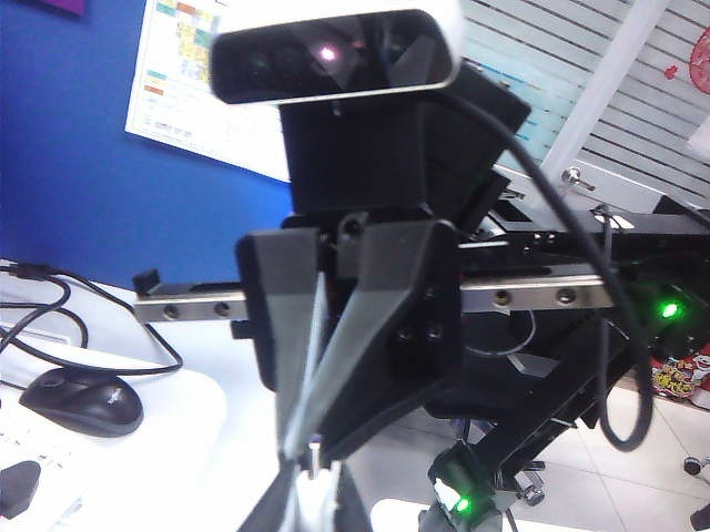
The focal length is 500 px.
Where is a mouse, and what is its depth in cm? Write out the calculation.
Position in the image: (94, 403)
Opposite edges: (77, 431), (88, 370)
Apparent size = √((88 − 77)² + (431 − 370)²) = 62 px
Real size ≈ 6.0 cm
Depth = focal length × real size ÷ apparent size = 500 × 6.0 ÷ 62 = 48.4 cm
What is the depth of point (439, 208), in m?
0.24
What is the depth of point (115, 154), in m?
0.64
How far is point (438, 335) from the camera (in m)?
0.17
